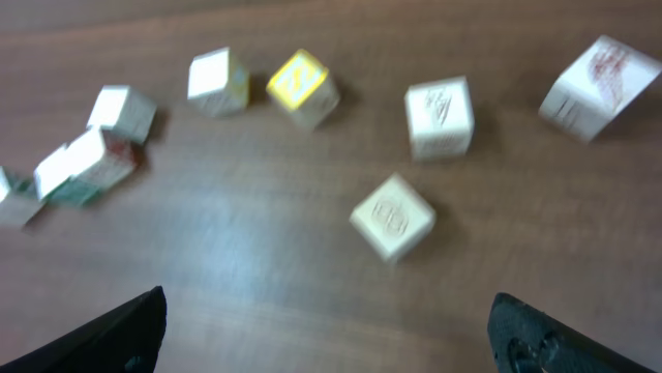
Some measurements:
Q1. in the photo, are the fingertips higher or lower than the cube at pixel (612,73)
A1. In the photo, the fingertips appear lower than the cube at pixel (612,73).

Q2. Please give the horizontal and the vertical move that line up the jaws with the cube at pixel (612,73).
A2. Move 13.5 cm to the right and 5.4 cm up to align with the cube at pixel (612,73).

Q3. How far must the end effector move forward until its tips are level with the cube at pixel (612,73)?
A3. Around 9.4 cm to go.

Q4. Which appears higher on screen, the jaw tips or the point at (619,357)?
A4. The jaw tips are higher in the picture.

